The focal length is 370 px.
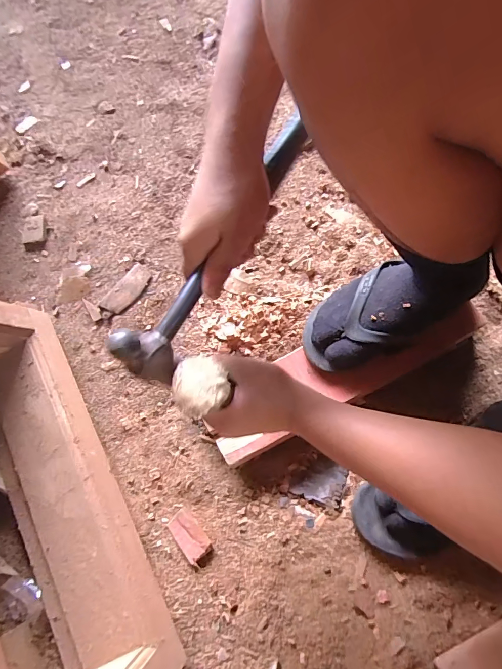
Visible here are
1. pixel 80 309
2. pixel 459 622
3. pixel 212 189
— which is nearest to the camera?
pixel 212 189

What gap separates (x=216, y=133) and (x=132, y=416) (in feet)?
1.340

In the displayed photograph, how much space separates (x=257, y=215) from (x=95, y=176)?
499mm

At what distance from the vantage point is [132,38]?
0.749 m

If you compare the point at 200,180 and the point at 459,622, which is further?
the point at 459,622

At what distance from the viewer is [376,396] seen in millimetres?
541

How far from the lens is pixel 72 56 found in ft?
2.434

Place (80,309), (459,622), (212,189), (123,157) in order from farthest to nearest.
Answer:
(123,157) → (80,309) → (459,622) → (212,189)

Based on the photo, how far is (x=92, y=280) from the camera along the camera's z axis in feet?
1.968

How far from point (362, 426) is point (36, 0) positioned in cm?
106.0

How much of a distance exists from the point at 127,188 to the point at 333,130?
1.781 ft

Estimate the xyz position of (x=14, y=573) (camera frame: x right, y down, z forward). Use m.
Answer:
(-0.303, 0.306, 0.480)

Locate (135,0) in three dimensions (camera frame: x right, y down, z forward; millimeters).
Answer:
(-236, -683, 766)

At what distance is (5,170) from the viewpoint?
0.646 meters

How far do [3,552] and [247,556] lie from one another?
0.320 meters

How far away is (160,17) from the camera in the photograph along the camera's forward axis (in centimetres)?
75.4

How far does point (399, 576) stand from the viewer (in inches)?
18.97

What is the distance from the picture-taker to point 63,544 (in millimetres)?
443

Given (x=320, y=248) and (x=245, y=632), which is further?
(x=320, y=248)

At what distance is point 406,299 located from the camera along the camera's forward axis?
459 mm

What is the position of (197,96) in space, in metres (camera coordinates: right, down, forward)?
(-0.102, -0.448, 0.706)

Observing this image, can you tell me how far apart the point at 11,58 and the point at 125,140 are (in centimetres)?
30.8
